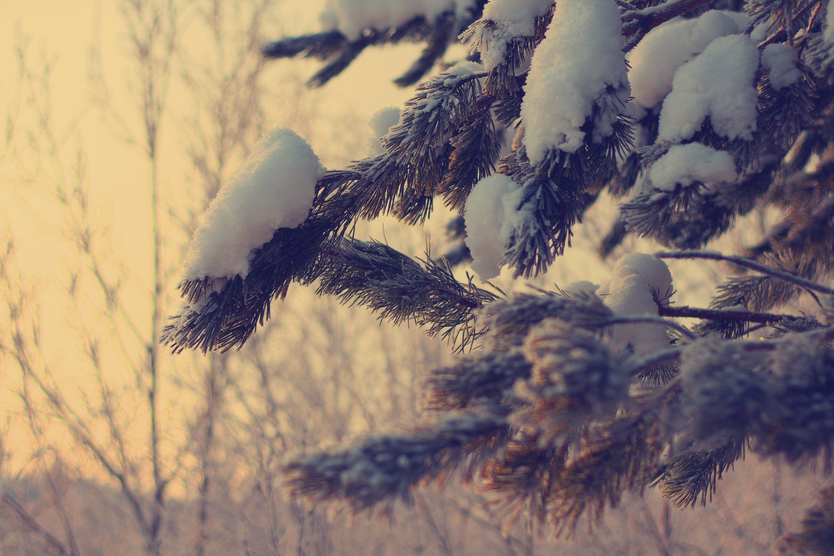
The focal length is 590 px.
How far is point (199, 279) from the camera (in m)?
0.618
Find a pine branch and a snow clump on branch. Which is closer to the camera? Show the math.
Pine branch: at (393, 462), depth ≈ 40.7 cm
Snow clump on branch: at (255, 206), depth ≈ 62.1 cm
Depths: 40.7 < 62.1
Answer: pine branch
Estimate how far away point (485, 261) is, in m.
0.654
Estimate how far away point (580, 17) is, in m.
0.633
